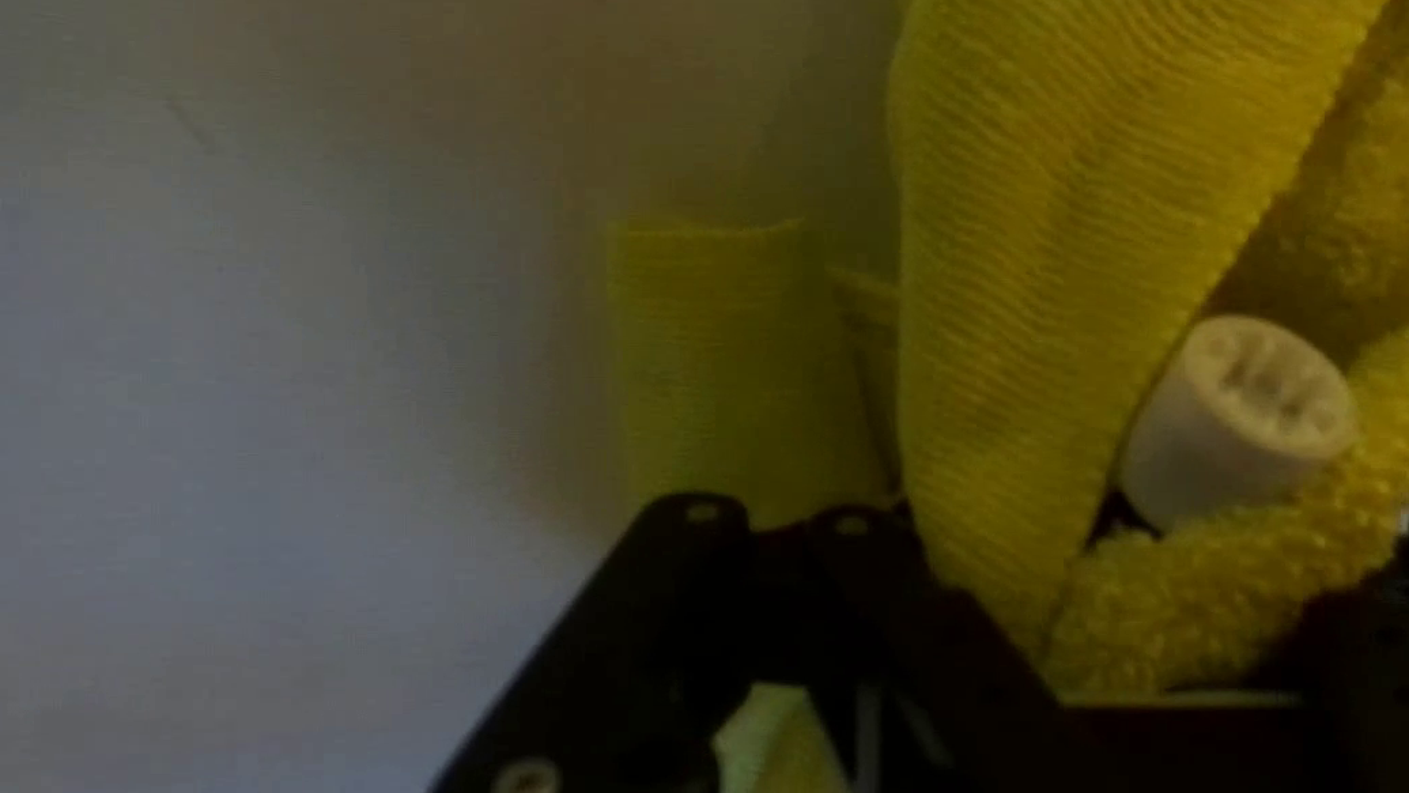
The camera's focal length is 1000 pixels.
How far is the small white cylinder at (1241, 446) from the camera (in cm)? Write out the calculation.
True span: about 2.0 cm
Edge pixels: (1169, 362), (1283, 495)
Span in the image = sqrt((1283 - 1169)^2 + (495 - 362)^2) = 175 px
Depth = focal length * true span / span in the image = 1000 * 2.0 / 175 = 11.4 cm
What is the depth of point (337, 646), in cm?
22.7
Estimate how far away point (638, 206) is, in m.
0.170
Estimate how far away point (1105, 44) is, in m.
0.122
